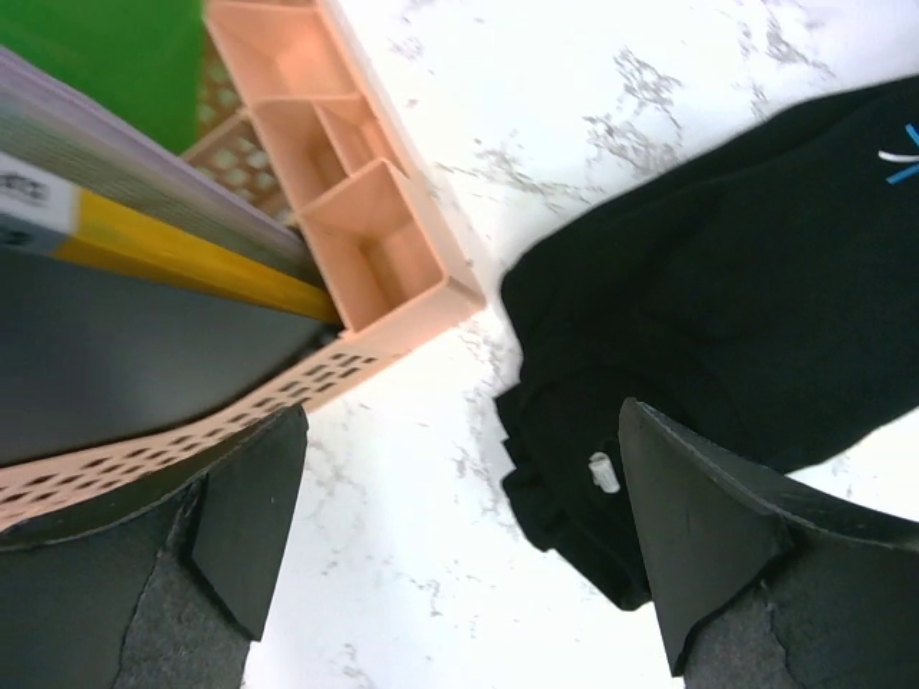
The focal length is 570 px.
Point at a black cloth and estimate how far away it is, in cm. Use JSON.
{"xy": [738, 294], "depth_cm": 28.9}
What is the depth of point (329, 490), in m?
0.405
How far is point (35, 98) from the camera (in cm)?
18.1
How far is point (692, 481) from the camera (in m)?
0.102
